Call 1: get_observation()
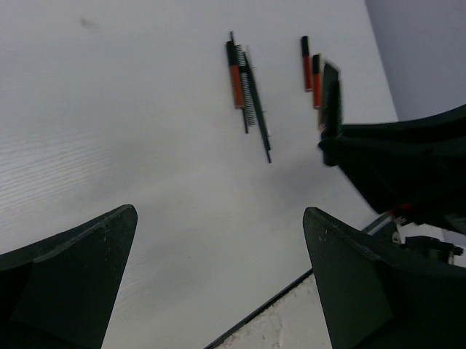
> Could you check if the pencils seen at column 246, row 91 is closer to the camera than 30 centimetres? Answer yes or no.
no
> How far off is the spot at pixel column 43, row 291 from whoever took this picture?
7.7 centimetres
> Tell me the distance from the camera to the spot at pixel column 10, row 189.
28.3 centimetres
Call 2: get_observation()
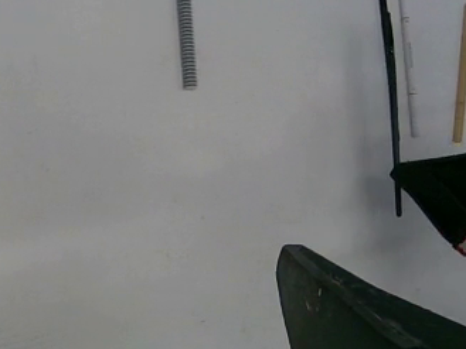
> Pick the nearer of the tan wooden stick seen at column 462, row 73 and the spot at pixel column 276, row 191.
the spot at pixel column 276, row 191
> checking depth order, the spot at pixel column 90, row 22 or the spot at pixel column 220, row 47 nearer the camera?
the spot at pixel column 90, row 22
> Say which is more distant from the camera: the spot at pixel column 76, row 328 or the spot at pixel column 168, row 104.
the spot at pixel column 168, row 104
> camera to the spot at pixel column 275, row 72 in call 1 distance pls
48.2 centimetres
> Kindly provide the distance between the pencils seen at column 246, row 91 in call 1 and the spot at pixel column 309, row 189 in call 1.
20.2 centimetres
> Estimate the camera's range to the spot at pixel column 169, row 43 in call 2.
40.0 centimetres
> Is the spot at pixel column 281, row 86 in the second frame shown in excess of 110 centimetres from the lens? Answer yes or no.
no
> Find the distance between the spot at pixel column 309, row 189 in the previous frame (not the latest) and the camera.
49.9 centimetres
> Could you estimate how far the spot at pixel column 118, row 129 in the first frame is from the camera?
34.3 centimetres
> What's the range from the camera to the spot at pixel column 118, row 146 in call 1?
34.1 centimetres
